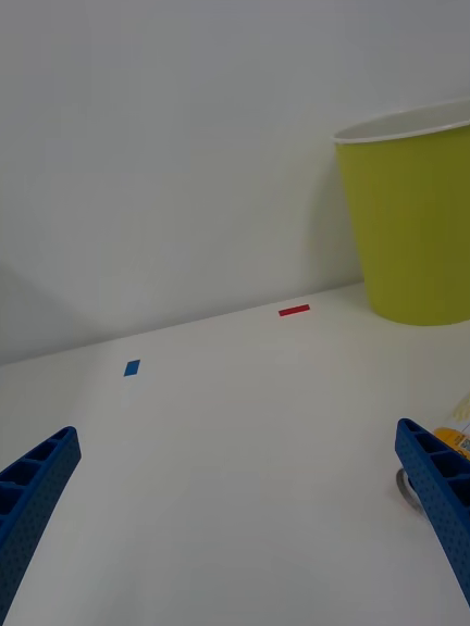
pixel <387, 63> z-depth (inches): 21.0
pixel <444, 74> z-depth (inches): 21.2
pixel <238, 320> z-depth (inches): 26.2
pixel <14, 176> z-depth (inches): 23.4
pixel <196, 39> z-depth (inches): 20.4
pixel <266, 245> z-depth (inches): 25.4
